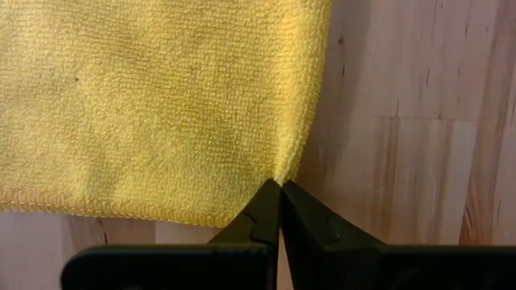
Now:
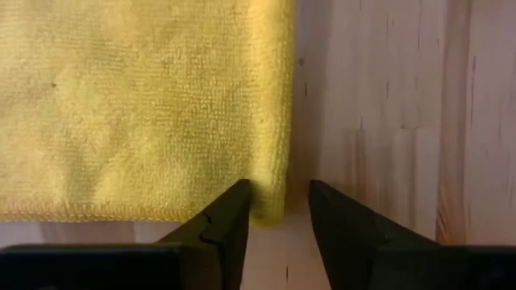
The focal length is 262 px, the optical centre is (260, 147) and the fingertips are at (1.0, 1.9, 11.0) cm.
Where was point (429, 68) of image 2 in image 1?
[474, 57]
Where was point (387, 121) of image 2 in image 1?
[424, 110]
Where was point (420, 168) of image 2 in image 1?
[453, 161]
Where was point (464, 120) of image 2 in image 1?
[505, 113]
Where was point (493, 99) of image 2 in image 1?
out of view
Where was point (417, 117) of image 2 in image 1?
[455, 108]
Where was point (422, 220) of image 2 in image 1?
[449, 215]
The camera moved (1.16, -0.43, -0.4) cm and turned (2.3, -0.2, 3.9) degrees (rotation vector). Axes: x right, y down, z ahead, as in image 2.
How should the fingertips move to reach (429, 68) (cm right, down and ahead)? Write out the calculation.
Same point in image 1: (474, 57)
Lens distortion: small
Without the rotation = (474, 57) rotated by (-2.3, 0.2, -3.9) degrees = (466, 54)
Shift in x = 466 - 429 = 37 px
Pixels from centre = 466 - 260 = 206 px
Depth = (focal length × move right - pixels from centre × move ahead) / shift = (262 × 1.16 - 206 × (-0.4)) / 37 = (303.92 - (-82.4)) / 37 = 386.32 / 37 = 10.4 cm
Right of the camera = (x - centre x) × depth / focal length = (429 - 260) × 10.4 / 262 = 6.7 cm
Down from the camera = (y - centre y) × depth / focal length = (68 - 147) × 10.4 / 262 = -3.1 cm
Offset = (right, down, depth) - fingertips = (6.7, -3.1, 10.4) - (1.0, 1.9, 11.0) = (5.7, -5.0, -0.6) cm
Would the fingertips close on that exact spot? no
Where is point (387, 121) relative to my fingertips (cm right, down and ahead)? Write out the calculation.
Same point in image 1: (424, 110)
Lens distortion: small
Without the rotation = (424, 110) rotated by (-2.3, 0.2, -3.9) degrees = (422, 110)
Shift in x = 422 - 387 = 35 px
Pixels from centre = 422 - 260 = 162 px
Depth = (focal length × move right - pixels from centre × move ahead) / shift = (262 × 1.16 - 162 × (-0.4)) / 35 = (303.92 - (-64.8)) / 35 = 368.72 / 35 = 10.5 cm
Right of the camera = (x - centre x) × depth / focal length = (387 - 260) × 10.5 / 262 = 5.1 cm
Down from the camera = (y - centre y) × depth / focal length = (121 - 147) × 10.5 / 262 = -1.0 cm
Offset = (right, down, depth) - fingertips = (5.1, -1.0, 10.5) - (1.0, 1.9, 11.0) = (4.1, -2.9, -0.5) cm
Would the fingertips close on that exact spot? no
